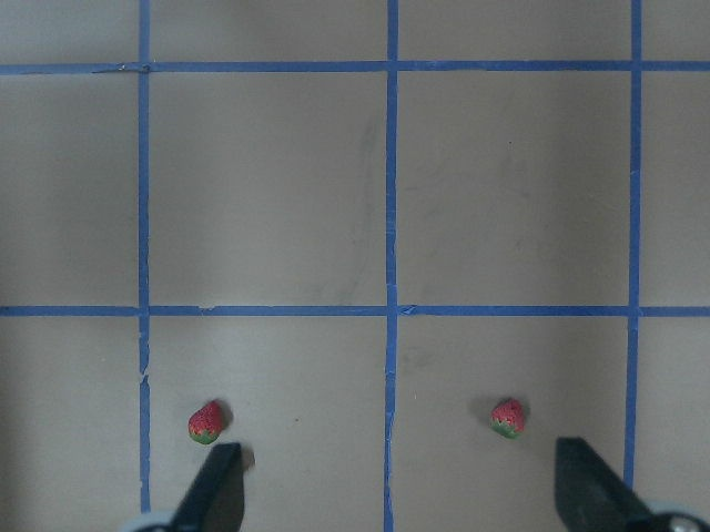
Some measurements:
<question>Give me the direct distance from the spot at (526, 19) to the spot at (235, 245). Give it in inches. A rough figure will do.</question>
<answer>~14 in</answer>
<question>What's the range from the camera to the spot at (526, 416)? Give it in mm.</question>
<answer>~503 mm</answer>
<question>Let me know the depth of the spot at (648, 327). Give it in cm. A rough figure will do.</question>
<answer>~50 cm</answer>
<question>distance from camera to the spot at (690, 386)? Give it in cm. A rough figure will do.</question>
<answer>~50 cm</answer>
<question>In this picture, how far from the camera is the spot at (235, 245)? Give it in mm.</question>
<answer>~501 mm</answer>
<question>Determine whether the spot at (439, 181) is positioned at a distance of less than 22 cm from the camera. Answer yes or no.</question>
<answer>No</answer>
